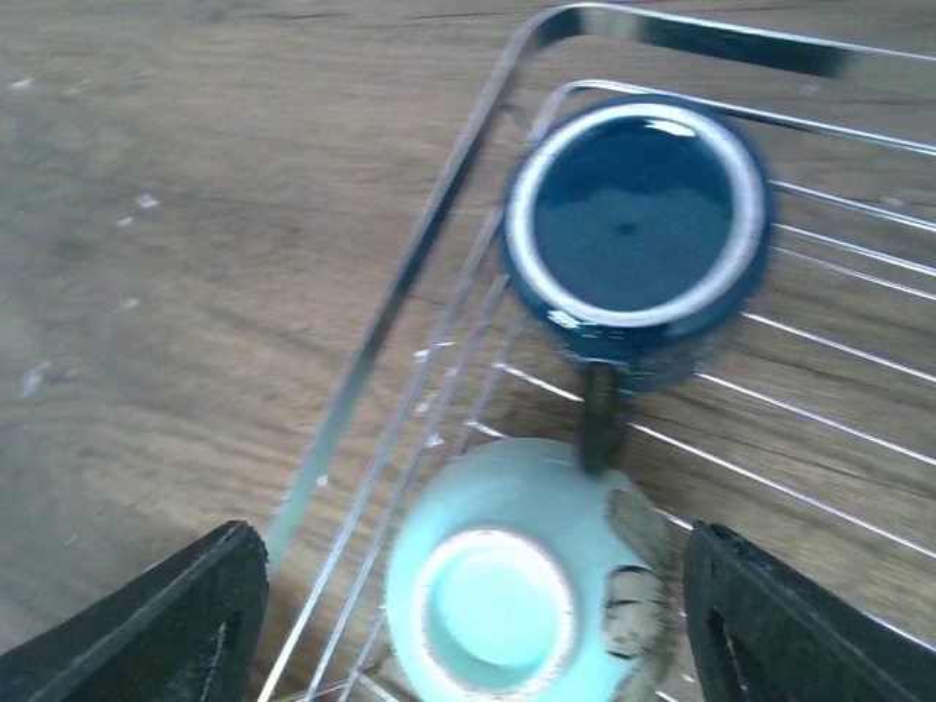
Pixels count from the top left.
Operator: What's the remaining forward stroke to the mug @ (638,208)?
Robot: 10.0 centimetres
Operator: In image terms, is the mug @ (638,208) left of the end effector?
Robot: no
